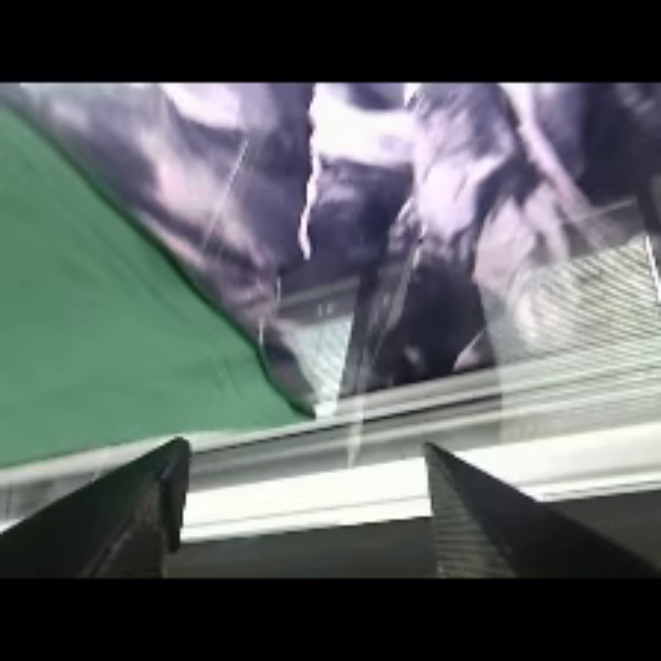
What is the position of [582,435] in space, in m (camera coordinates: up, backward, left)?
(-0.029, -0.283, -0.122)

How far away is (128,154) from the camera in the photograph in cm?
21.9

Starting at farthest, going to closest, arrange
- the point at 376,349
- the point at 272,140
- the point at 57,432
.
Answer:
the point at 57,432 > the point at 376,349 > the point at 272,140

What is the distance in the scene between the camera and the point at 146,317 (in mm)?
273

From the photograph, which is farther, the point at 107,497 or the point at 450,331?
the point at 450,331

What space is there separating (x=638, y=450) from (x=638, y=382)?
4.4 cm

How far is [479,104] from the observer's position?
19.0cm

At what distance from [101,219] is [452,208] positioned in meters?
0.121

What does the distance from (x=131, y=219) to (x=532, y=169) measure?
0.436 ft

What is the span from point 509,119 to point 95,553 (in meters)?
0.159

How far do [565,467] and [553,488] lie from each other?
0.019 meters

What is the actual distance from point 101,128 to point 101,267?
0.058 m

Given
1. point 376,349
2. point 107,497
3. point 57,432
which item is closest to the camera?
point 107,497

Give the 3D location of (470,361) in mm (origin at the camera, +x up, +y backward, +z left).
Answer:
(2, -263, -71)

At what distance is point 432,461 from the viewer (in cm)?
15.6

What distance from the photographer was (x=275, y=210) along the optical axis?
226mm

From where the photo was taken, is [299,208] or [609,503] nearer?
[299,208]

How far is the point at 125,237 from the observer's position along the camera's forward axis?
0.244m

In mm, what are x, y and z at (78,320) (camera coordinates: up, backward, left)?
(19, -281, 87)

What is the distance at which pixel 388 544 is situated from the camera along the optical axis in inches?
13.21

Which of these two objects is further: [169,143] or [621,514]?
[621,514]

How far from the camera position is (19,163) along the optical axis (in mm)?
227

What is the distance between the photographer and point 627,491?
0.953ft
